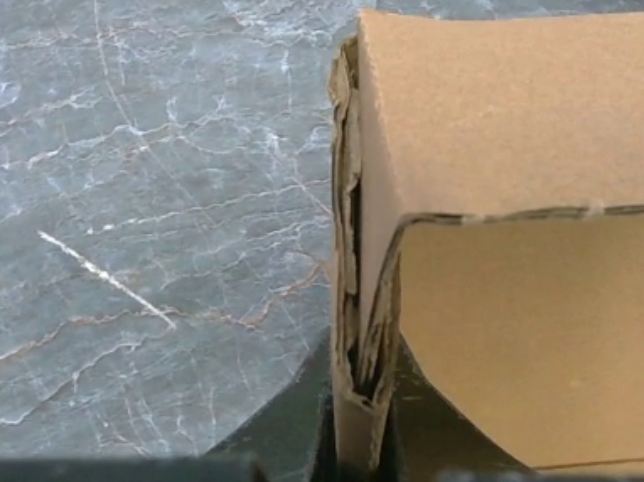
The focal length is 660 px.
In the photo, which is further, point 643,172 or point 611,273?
point 611,273

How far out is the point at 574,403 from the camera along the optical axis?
7.46 inches

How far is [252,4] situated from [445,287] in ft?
0.680

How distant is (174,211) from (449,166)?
210 millimetres

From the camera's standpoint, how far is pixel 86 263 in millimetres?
265

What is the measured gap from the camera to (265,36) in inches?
12.19

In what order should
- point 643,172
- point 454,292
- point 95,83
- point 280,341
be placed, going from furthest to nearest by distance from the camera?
1. point 95,83
2. point 280,341
3. point 454,292
4. point 643,172

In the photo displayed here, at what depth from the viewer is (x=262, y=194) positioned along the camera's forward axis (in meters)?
0.279

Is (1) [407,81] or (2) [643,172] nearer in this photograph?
(2) [643,172]

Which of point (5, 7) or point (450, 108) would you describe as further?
point (5, 7)

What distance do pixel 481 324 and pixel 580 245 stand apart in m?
0.033

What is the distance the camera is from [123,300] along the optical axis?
0.851 feet

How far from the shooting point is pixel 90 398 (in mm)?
244

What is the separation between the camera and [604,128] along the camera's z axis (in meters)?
0.085

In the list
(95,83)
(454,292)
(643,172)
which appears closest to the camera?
(643,172)

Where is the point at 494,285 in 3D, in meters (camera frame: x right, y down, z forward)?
(0.043, 0.011, 0.163)

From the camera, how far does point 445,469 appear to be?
72mm

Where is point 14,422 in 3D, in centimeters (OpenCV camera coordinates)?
(-10.9, 6.5, 24.1)

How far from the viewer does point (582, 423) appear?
0.639 feet

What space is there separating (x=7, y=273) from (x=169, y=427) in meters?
0.088

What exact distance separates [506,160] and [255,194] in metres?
0.206

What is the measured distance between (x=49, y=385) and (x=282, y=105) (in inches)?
5.81

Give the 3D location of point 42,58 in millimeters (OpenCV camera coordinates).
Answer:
(-122, -80, 301)
